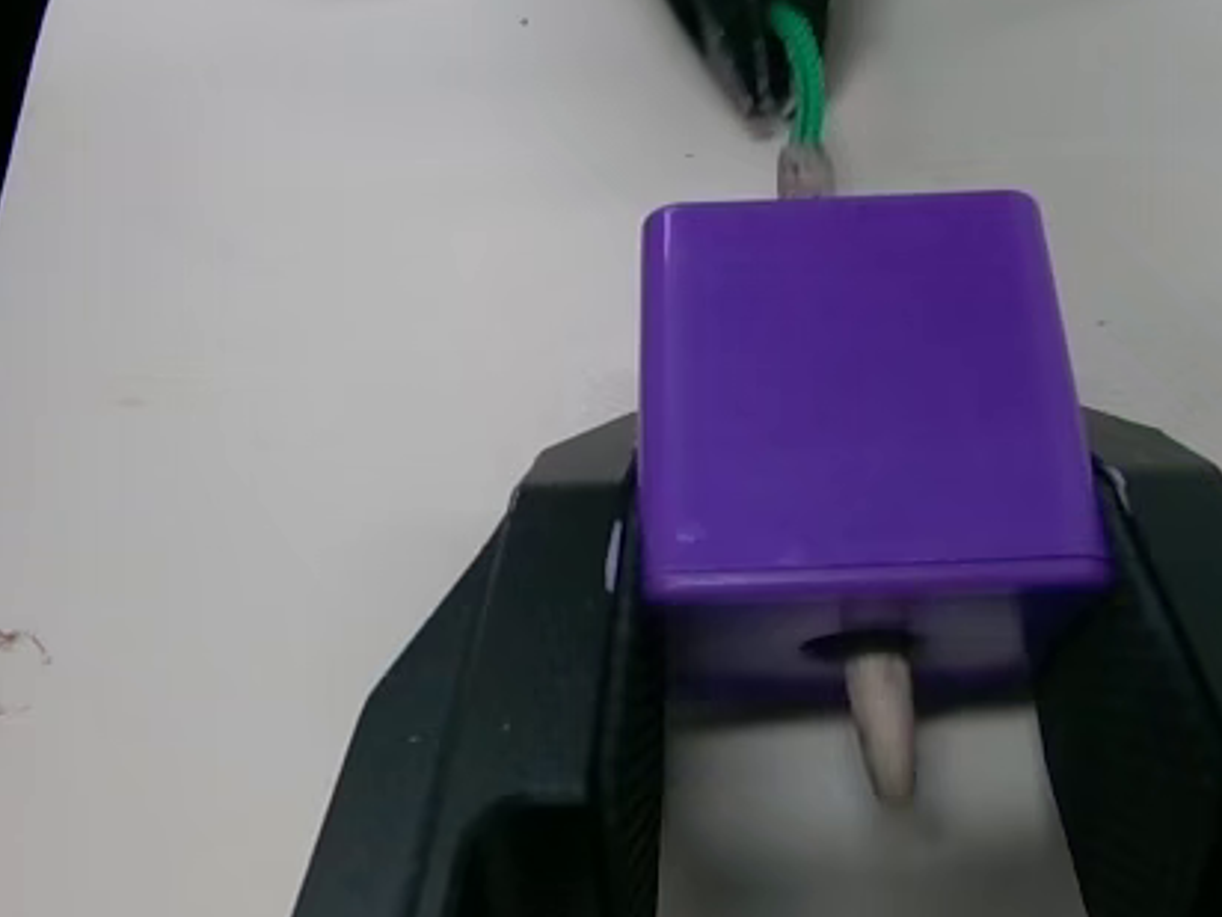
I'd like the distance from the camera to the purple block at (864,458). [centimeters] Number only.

7.5

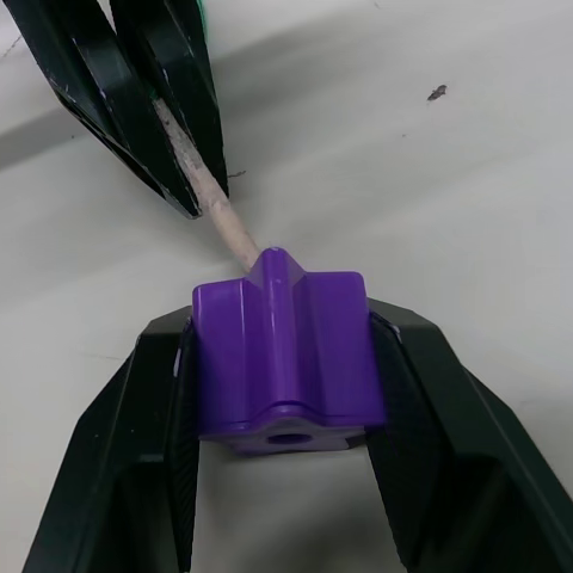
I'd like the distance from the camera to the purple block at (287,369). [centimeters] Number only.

6.9

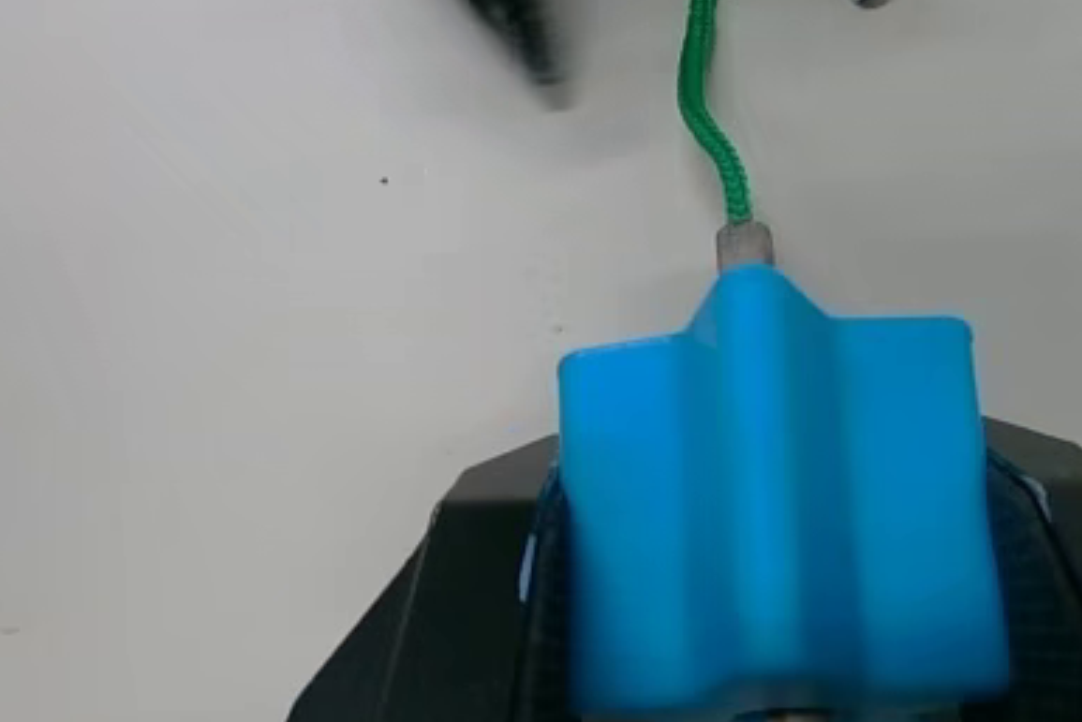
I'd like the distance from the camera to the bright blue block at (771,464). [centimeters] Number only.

7.4

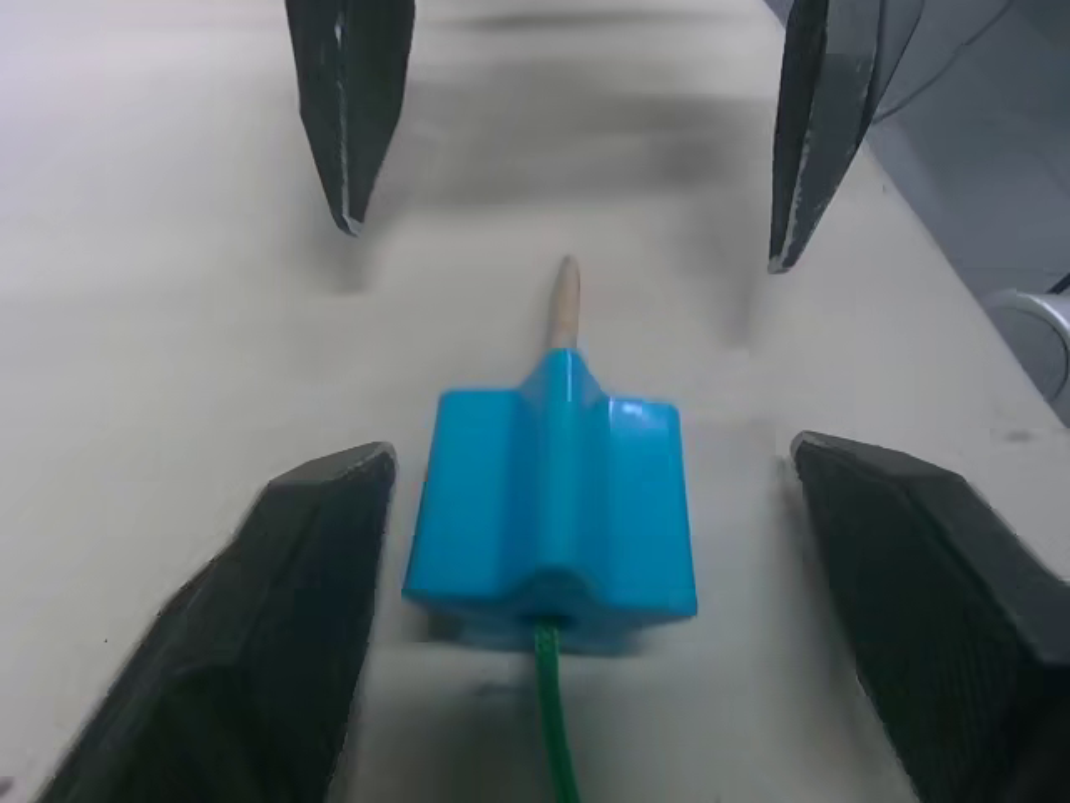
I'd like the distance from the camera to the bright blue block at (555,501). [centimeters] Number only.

7.4

